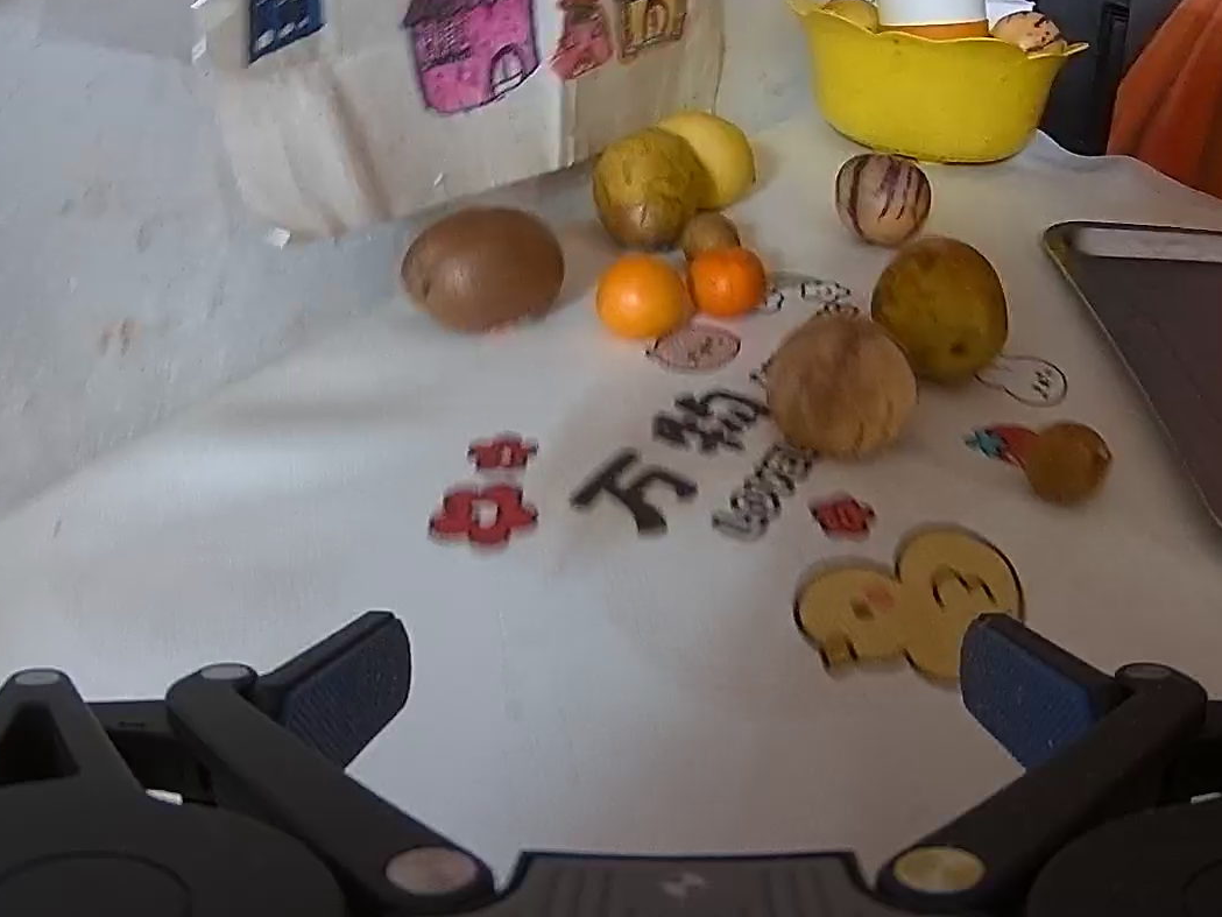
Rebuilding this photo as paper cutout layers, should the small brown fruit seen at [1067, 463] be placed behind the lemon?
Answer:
No.
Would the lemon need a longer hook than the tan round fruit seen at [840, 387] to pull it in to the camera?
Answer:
Yes.
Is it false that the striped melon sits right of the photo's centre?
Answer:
No.
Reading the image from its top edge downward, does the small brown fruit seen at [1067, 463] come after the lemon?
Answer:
Yes.
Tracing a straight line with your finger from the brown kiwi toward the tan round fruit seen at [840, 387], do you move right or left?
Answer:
Right.
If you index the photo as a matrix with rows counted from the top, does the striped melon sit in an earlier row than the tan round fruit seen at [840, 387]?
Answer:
Yes.
